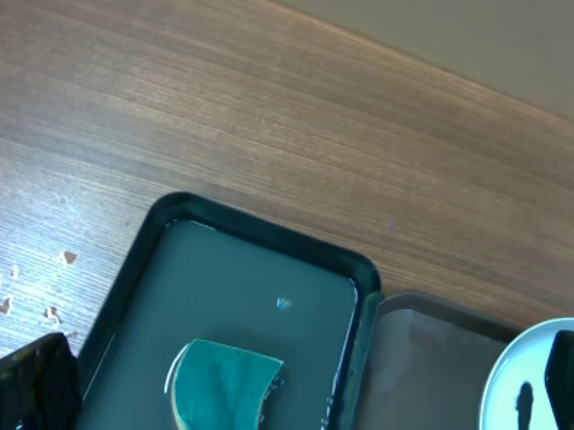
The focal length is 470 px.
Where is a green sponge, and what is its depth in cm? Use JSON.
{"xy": [223, 374], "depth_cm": 32.5}
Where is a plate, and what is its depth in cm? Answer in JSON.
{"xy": [518, 371], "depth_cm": 37.6}
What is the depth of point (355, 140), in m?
0.47
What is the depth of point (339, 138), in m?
0.47
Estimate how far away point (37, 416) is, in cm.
8.3
